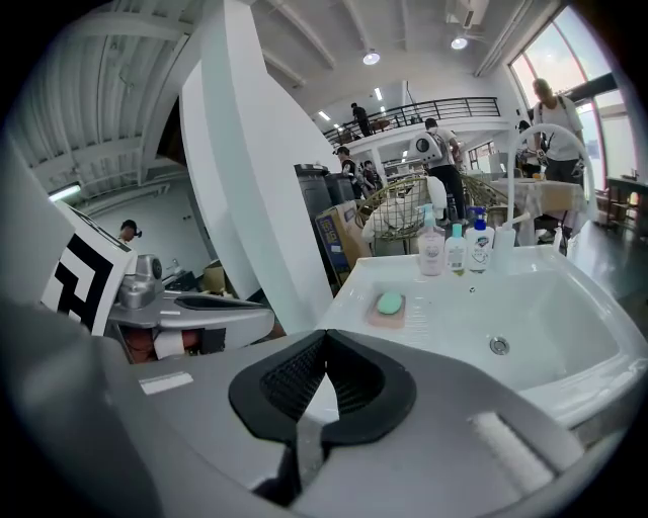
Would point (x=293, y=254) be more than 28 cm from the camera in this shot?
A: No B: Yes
B
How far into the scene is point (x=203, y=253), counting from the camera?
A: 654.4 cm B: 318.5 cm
B
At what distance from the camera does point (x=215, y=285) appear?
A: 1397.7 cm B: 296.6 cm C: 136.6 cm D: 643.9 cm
C
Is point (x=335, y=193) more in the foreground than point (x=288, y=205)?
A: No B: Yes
A
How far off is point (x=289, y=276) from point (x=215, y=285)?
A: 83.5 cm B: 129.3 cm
B
